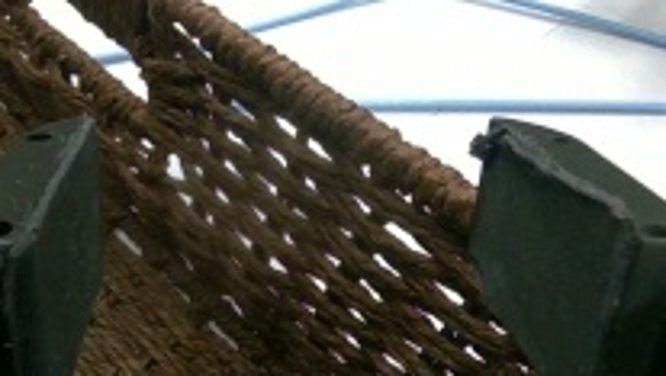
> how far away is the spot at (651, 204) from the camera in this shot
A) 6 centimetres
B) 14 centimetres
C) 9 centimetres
C) 9 centimetres
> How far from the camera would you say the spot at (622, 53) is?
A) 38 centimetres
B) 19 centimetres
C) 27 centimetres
A) 38 centimetres
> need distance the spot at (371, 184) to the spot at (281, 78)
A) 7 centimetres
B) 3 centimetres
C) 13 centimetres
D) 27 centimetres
B) 3 centimetres
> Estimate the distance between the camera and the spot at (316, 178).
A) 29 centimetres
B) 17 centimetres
B) 17 centimetres
